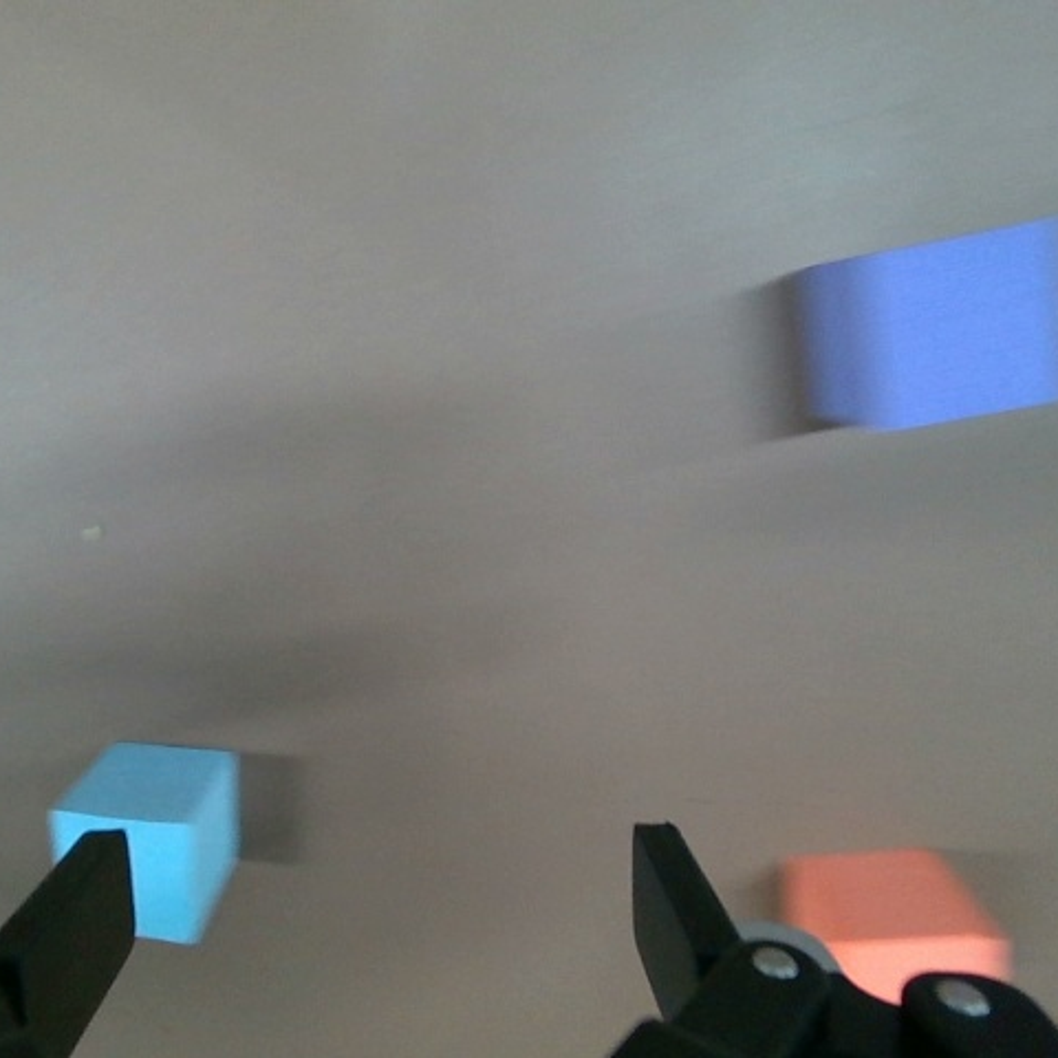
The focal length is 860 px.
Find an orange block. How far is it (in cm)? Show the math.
Position in the image: (887, 918)
Edge pixels: (805, 931), (992, 918)
Size in the image = sqrt((992 - 805)^2 + (931 - 918)^2) = 187 px
Actual size ≈ 7.6 cm
Depth = focal length * actual size / size in the image = 860 * 7.6 / 187 = 35.0 cm
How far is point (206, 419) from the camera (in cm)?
36.7
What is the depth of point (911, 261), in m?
0.272
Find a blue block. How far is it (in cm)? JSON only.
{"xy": [150, 838], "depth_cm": 35.6}
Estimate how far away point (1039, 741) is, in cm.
37.6
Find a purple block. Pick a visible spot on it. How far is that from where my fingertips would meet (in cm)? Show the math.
Where the fingertips would meet: at (383, 843), depth ≈ 16.4 cm
Purple block: at (942, 325), depth ≈ 27.6 cm
Forward = object depth - fingertip depth = 27.6 - 16.4 = 11.2 cm
Right of the fingertips ≈ 17.5 cm
Down from the fingertips ≈ -12.7 cm
Total distance = sqrt(forward^2 + right^2 + down^2) = sqrt(11.2^2 + 17.5^2 + (-12.7)^2) = 24.4 cm
